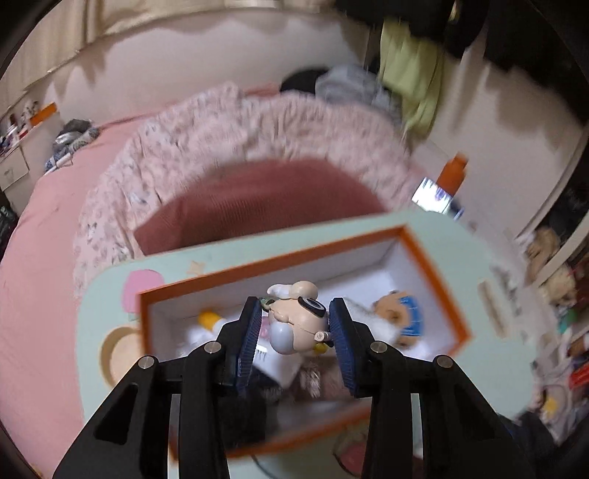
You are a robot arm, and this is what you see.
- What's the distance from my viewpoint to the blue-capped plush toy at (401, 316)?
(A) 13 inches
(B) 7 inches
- B
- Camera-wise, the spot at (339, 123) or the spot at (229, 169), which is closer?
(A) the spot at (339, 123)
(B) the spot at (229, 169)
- B
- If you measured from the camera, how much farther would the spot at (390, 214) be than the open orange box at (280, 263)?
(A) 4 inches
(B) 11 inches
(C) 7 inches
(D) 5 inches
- D
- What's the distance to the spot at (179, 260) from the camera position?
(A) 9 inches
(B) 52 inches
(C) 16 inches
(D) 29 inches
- A
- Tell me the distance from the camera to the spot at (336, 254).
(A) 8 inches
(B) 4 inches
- A
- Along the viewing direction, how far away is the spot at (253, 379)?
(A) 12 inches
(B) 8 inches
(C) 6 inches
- C
